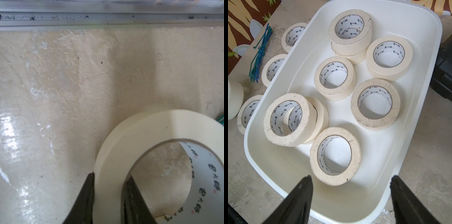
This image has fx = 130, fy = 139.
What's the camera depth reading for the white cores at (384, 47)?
36.0 cm

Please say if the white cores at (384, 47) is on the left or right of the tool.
right

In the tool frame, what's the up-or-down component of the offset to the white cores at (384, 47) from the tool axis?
up 8.2 cm

